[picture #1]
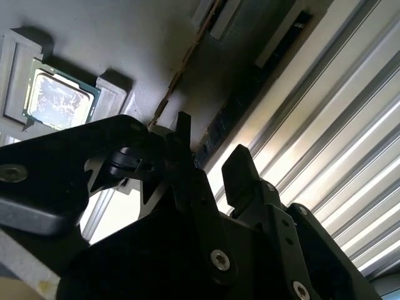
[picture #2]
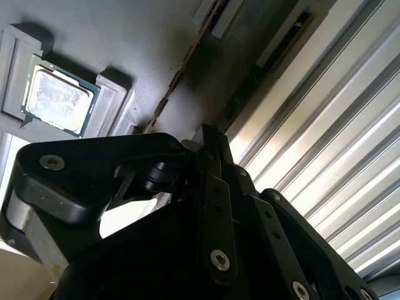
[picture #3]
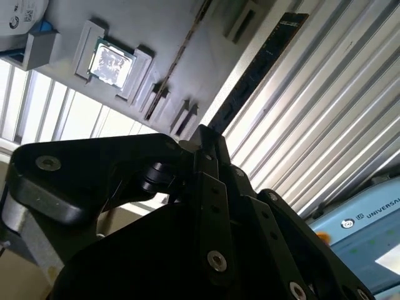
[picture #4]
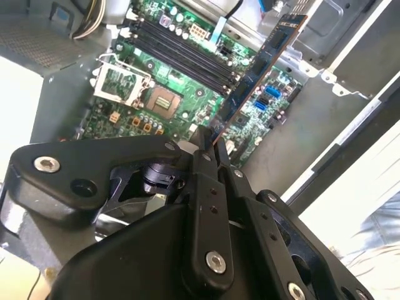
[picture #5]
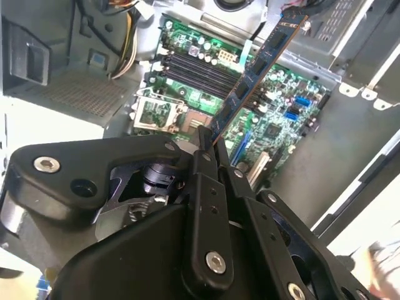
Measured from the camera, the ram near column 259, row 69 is 5.4 in away.
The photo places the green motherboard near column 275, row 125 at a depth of 14.6 in.
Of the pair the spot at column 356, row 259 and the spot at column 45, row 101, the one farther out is the spot at column 356, row 259.
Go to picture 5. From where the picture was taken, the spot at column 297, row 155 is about 15.0 in away.
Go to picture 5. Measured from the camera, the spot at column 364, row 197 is 9.4 in away.
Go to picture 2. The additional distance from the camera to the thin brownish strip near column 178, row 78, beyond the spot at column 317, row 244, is 2.2 in.
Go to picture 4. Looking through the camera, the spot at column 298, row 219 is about 4.2 in away.
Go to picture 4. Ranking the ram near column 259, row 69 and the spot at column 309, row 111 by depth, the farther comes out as the spot at column 309, row 111.
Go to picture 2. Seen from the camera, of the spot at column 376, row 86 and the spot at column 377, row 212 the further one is the spot at column 377, row 212.
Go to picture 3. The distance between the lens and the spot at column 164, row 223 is 3.1 in.
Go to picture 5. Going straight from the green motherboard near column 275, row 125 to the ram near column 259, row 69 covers 9.7 in.
